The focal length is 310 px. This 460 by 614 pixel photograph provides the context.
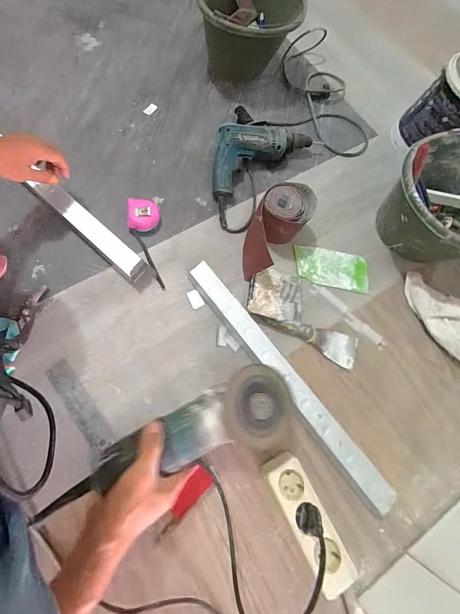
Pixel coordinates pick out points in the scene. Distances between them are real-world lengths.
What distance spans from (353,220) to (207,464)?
1.801 feet

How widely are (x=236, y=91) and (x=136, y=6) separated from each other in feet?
1.32

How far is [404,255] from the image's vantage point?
26.67 inches

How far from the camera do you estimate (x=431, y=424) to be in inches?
25.65

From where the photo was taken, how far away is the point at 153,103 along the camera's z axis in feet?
2.12

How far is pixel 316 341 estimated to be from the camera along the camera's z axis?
0.63 metres

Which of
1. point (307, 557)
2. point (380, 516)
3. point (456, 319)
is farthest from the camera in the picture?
point (456, 319)

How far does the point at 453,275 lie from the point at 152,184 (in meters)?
0.66

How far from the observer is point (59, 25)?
24.54 inches

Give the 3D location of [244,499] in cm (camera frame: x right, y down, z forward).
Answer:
(0.9, 27.3, 56.9)

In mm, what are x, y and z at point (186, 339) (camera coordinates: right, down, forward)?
(-88, 45, 594)

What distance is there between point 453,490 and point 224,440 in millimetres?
395

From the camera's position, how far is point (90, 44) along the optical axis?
0.64 metres

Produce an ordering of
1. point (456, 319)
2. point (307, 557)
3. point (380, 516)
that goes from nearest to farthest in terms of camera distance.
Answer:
point (307, 557) → point (380, 516) → point (456, 319)

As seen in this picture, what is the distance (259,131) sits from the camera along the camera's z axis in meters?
0.62

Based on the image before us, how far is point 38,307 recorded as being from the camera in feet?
1.75

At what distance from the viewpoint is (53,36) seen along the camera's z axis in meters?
0.62

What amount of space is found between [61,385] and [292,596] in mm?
443

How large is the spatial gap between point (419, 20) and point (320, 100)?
550 millimetres

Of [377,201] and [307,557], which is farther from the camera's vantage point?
[377,201]

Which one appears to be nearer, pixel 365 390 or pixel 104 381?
pixel 104 381

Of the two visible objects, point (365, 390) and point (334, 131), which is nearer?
point (365, 390)

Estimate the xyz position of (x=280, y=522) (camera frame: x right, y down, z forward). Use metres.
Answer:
(0.062, 0.301, 0.576)
